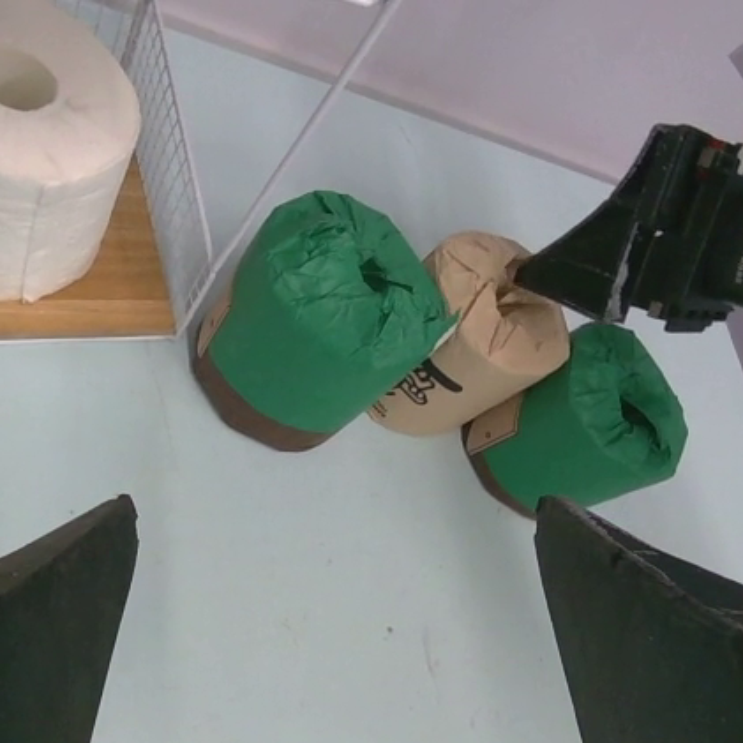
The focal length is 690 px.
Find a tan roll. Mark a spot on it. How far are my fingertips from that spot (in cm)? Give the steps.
Where the fingertips would meet: at (332, 511), depth: about 14.9 cm
Tan roll: at (509, 343), depth: about 41.1 cm
Ahead = object depth - fingertip depth = 41.1 - 14.9 = 26.2 cm
Right of the fingertips: about 10.2 cm
Down from the fingertips: about -6.9 cm
Straight-line distance = sqrt(ahead^2 + right^2 + down^2) = sqrt(26.2^2 + 10.2^2 + (-6.9)^2) = 28.9 cm
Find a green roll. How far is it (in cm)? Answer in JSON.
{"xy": [592, 436], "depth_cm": 42.3}
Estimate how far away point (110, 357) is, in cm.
40.3
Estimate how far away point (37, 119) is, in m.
0.302
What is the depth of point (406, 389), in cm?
44.7
